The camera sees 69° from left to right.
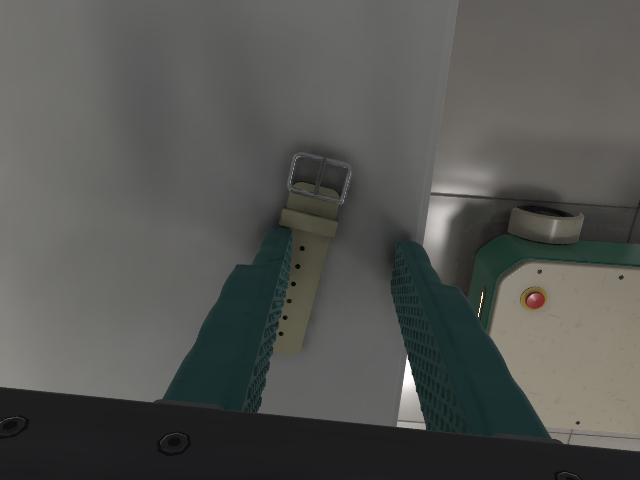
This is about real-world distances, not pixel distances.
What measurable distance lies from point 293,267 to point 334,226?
0.028m

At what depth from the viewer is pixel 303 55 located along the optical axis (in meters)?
0.187

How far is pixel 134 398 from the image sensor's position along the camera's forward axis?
24.3cm

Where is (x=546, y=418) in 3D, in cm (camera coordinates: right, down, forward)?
(45.1, 35.6, 93.2)

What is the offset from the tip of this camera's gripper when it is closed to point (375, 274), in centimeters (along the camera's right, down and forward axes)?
(1.6, 0.7, 0.9)

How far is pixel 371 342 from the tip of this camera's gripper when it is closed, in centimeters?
4.8

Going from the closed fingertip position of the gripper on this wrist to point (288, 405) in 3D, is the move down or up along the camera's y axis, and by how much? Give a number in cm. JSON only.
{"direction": "down", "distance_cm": 7.7}

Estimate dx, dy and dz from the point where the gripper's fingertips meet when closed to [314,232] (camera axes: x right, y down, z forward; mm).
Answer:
(-12, -12, -3)

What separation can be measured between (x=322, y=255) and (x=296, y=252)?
0.039 feet

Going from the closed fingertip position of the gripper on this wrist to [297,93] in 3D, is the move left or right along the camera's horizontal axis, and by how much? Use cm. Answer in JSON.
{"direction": "left", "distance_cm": 1.9}

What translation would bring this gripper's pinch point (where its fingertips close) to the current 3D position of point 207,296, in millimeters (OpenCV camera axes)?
(-63, 18, 15)

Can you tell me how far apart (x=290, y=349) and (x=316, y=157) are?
0.309 feet

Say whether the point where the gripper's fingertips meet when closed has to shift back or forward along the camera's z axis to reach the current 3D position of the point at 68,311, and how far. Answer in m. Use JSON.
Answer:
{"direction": "forward", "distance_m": 0.020}

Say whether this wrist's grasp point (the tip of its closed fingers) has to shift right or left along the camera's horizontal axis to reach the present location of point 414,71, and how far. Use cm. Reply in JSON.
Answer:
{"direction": "right", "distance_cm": 2.8}

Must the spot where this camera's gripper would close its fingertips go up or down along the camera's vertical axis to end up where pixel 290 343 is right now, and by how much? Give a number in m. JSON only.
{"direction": "down", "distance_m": 0.041}

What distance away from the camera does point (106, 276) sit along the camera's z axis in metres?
0.221

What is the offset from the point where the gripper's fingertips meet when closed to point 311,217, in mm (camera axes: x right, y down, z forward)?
(-14, -19, -6)

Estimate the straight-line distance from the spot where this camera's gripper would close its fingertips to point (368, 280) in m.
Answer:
0.019

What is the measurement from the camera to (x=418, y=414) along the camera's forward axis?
120.3 cm

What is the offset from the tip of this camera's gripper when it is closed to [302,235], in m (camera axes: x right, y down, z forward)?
(-0.018, -0.011, 0.000)
